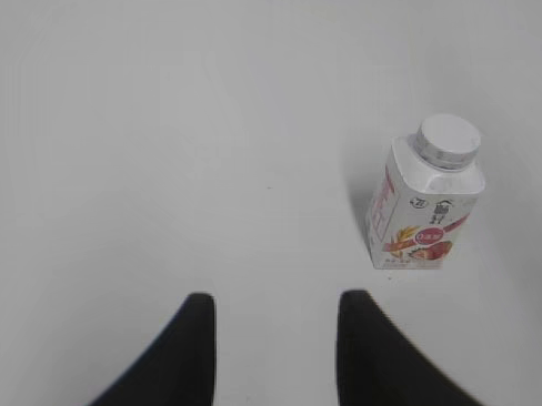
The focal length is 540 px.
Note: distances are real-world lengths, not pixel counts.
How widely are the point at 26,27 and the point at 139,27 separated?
0.123 metres

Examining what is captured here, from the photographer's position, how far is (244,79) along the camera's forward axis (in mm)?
569

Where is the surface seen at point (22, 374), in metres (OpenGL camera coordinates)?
(-0.156, -0.107, -0.351)

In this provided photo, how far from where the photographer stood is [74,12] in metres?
0.627

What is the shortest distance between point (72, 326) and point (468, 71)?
18.87 inches

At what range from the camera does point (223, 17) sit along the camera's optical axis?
64.5 cm

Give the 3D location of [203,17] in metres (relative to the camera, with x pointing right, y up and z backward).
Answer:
(-0.080, 0.223, -0.642)

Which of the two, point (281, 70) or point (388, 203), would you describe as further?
point (281, 70)

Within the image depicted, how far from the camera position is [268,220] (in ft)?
1.462

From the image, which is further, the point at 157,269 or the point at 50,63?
the point at 50,63

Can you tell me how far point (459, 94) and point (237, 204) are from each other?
28.2cm

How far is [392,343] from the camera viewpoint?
0.312 ft

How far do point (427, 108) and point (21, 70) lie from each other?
415mm

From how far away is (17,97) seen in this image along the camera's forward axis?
52.2 centimetres

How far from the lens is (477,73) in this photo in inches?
23.66

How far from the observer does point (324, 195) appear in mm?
467

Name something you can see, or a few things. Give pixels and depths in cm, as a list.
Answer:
- bottle (423,207): 35.7 cm

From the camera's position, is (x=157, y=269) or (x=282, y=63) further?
(x=282, y=63)
